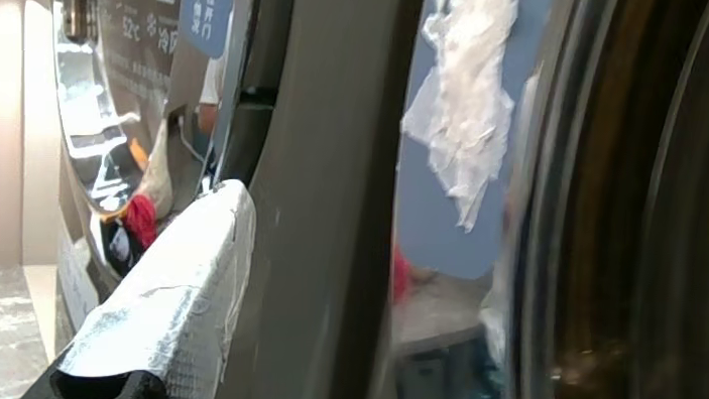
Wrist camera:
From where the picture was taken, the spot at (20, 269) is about one thousand three hundred sixty-three millimetres away.
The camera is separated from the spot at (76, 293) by seven hundred fifty-eight millimetres.
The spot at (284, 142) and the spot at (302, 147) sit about twelve millimetres from each other.
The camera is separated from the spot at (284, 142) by three hundred seventy-three millimetres.
